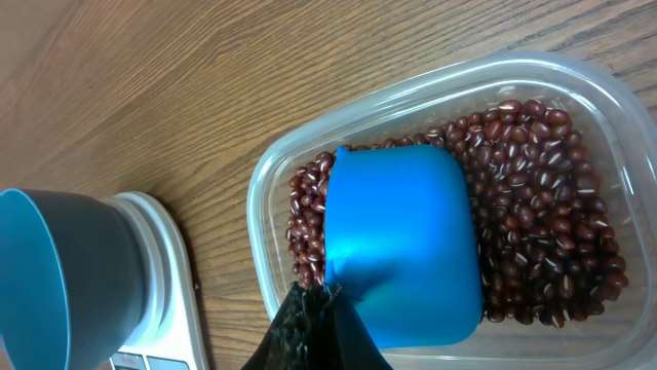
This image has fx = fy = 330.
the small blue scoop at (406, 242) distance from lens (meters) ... 0.111
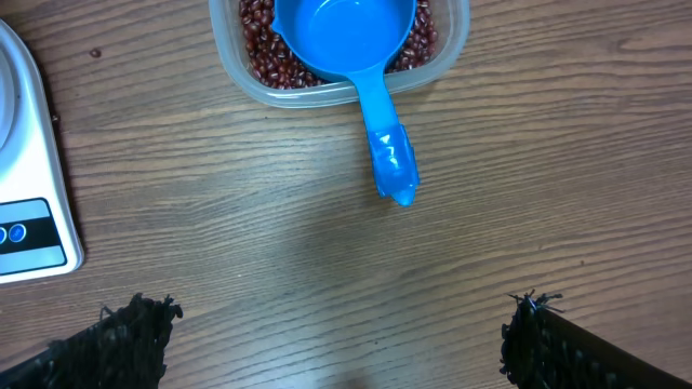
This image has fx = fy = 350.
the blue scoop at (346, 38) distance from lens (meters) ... 0.253
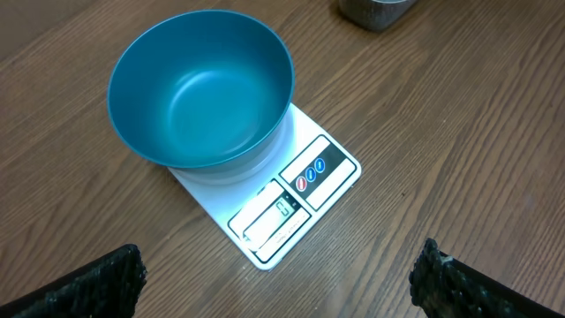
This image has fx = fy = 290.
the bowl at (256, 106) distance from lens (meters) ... 0.316
